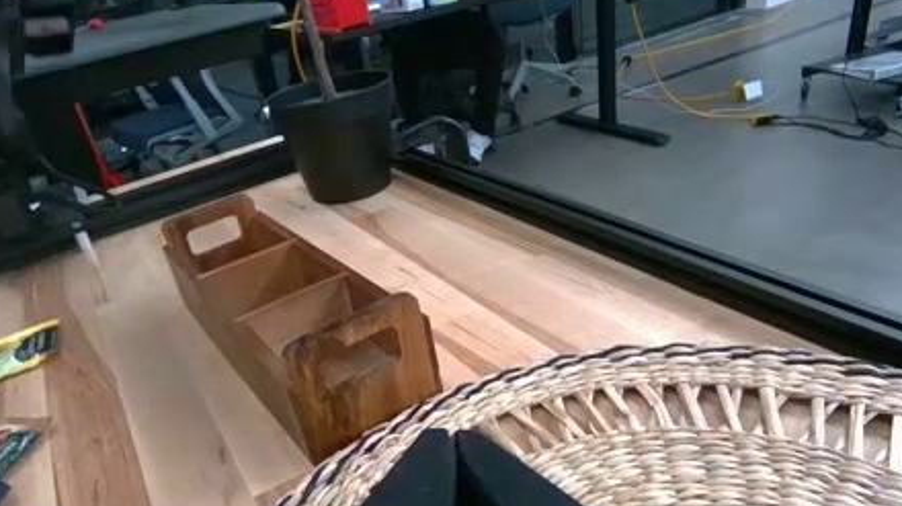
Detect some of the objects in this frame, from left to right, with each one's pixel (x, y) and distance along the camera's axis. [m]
1. wooden caddy: [335, 355]; 0.322 m
2. black plant pot: [341, 148]; 0.613 m

